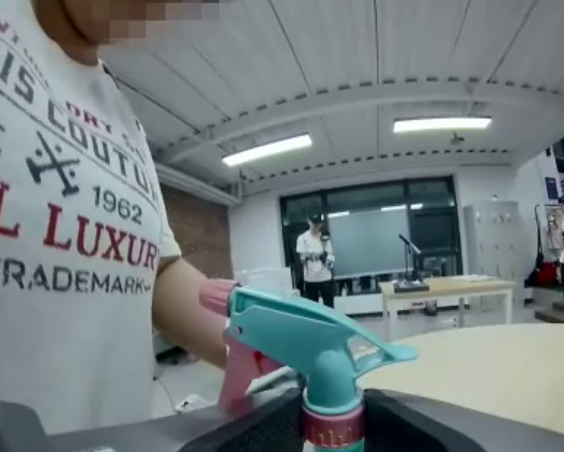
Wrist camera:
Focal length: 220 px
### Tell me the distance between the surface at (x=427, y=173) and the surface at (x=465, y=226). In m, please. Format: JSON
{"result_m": 1.24}

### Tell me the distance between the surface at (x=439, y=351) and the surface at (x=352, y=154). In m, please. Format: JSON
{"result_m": 3.84}

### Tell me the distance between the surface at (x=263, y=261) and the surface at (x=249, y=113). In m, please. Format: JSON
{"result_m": 2.82}

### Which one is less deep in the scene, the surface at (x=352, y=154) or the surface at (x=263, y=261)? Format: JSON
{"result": "surface at (x=352, y=154)"}

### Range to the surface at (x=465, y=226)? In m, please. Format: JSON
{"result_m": 3.13}

